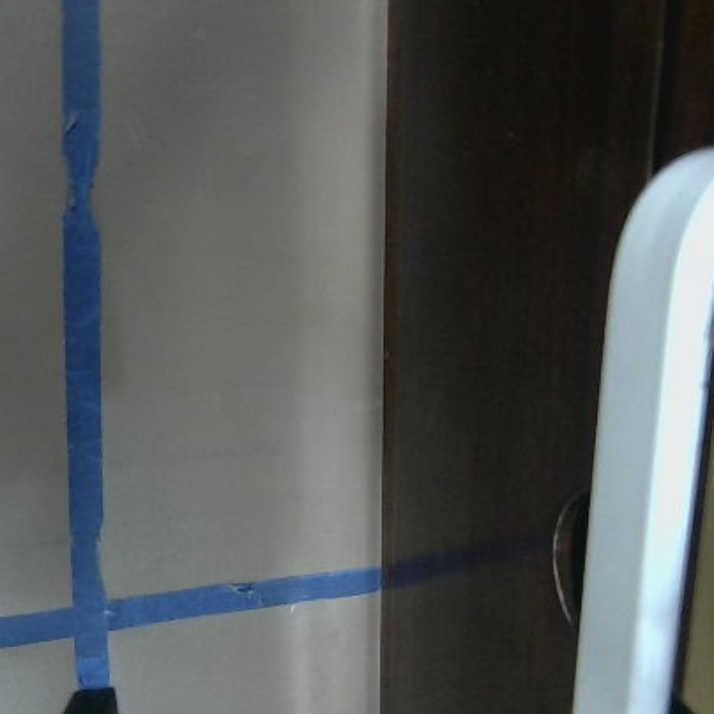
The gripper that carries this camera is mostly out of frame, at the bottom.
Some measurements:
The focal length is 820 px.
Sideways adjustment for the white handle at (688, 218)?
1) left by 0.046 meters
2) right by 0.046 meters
2
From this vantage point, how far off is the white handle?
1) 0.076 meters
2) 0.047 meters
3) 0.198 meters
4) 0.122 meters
4
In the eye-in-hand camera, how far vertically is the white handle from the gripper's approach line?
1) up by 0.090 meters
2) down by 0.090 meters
1
